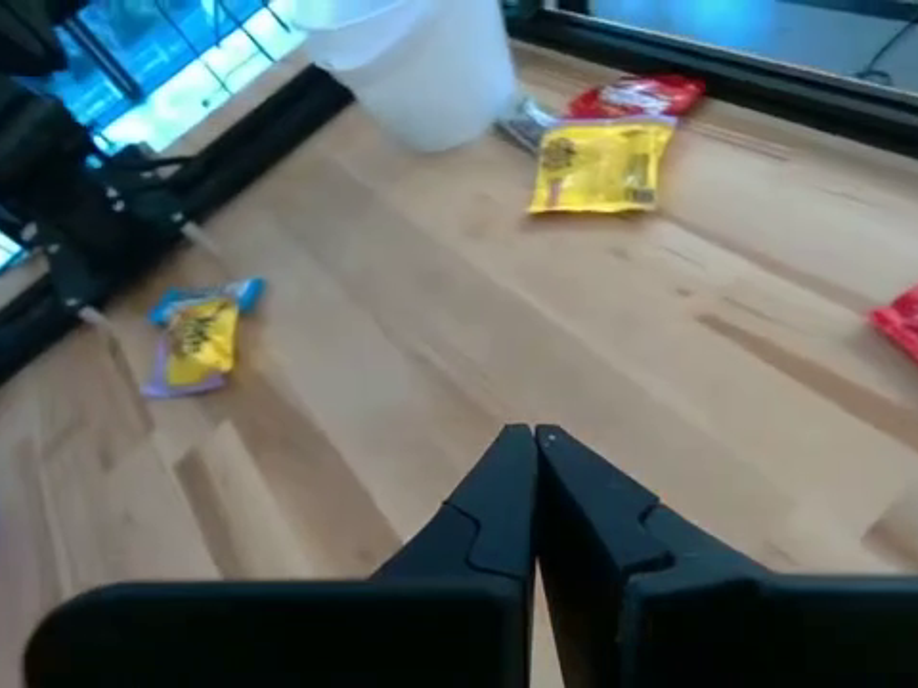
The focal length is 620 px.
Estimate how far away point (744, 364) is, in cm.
28.7
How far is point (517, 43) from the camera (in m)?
0.517
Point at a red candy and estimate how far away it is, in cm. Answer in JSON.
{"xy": [666, 94], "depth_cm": 39.1}
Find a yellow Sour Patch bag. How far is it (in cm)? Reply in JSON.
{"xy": [597, 172], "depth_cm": 37.9}
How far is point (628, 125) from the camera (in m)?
0.382
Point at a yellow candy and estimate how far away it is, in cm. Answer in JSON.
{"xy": [203, 323], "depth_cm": 41.9}
